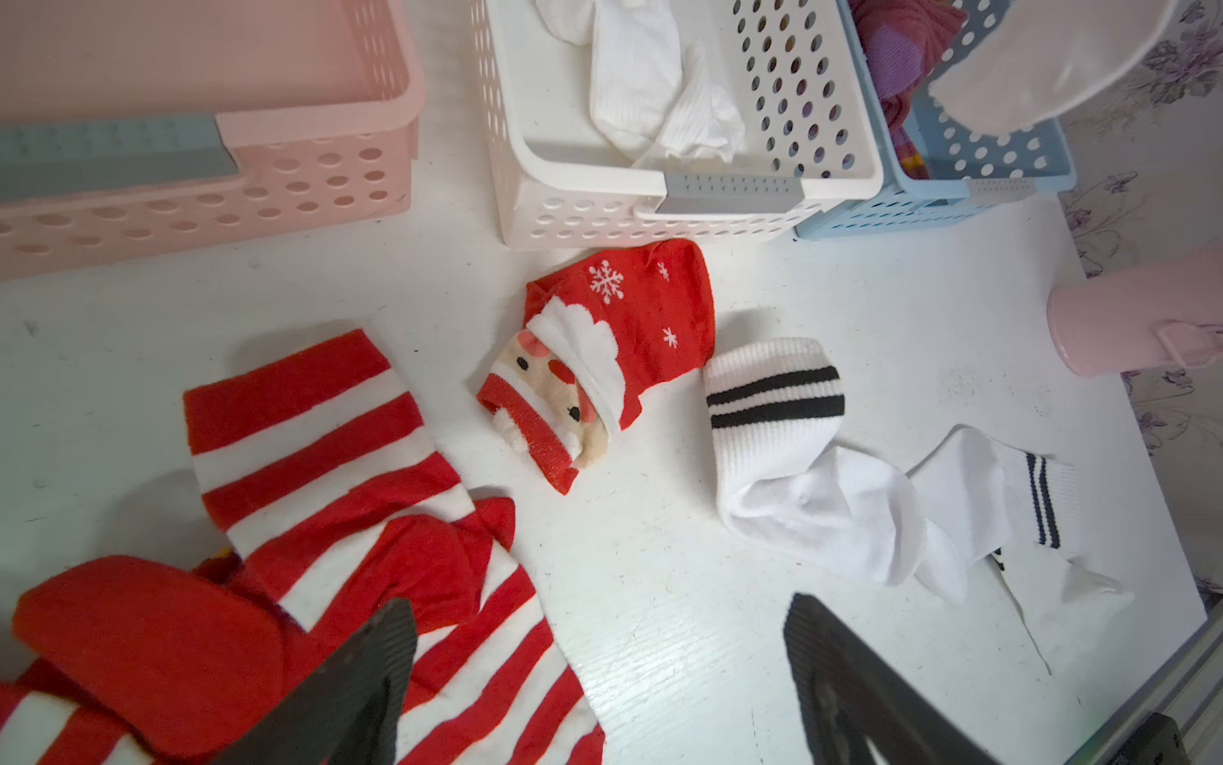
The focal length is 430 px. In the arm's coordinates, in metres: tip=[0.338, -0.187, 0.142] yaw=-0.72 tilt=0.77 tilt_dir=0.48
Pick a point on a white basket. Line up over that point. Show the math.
White basket: at (576, 170)
Where the gripper would land: (516, 547)
Offset right in the picture ≈ 0.004 m
Offset up in the picture ≈ 0.141 m
Picture right, in the arm's axes = (cos(yaw), sin(yaw)) = (cos(-0.72), sin(-0.72)) = (0.752, -0.659)
Picture up, in the arm's axes = (-sin(yaw), cos(yaw)) = (0.659, 0.752)
Move = offset right × picture right + offset up × picture up = 0.004 × (0.752, -0.659) + 0.141 × (0.659, 0.752) = (0.096, 0.103) m
Target = tip + move = (0.338, -0.187) + (0.096, 0.103) = (0.434, -0.084) m
Length of the move = √(0.096² + 0.103²) = 0.141 m
Lined up before moving (within 0.02 m)? 0.141 ≥ 0.02, so no
